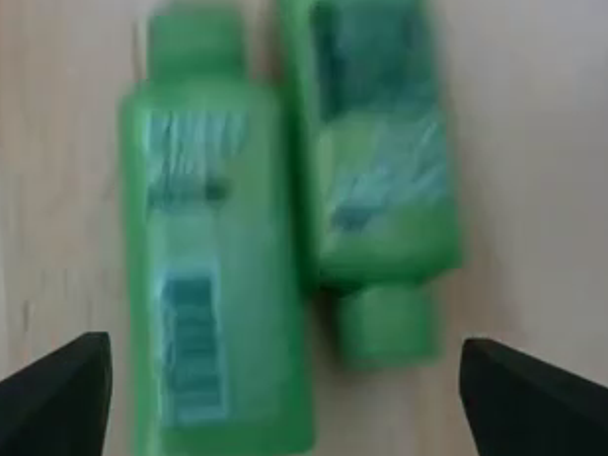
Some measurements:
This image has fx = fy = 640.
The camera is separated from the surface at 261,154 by 13.1 cm.
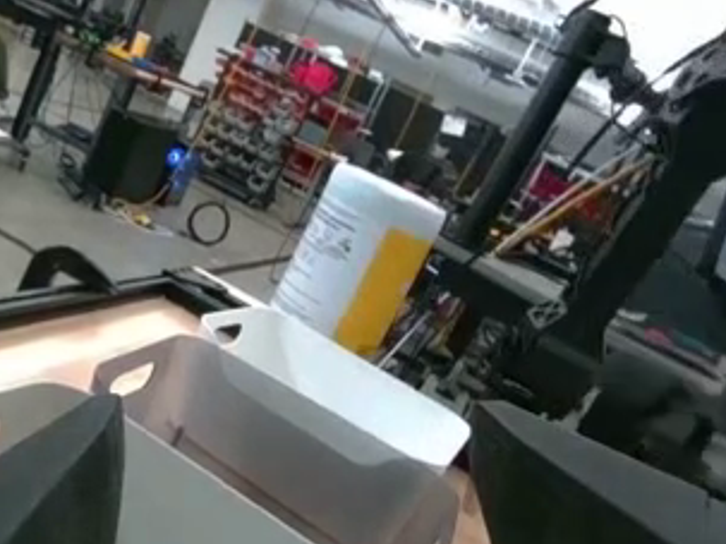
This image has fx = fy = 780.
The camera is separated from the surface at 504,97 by 457.7 cm.
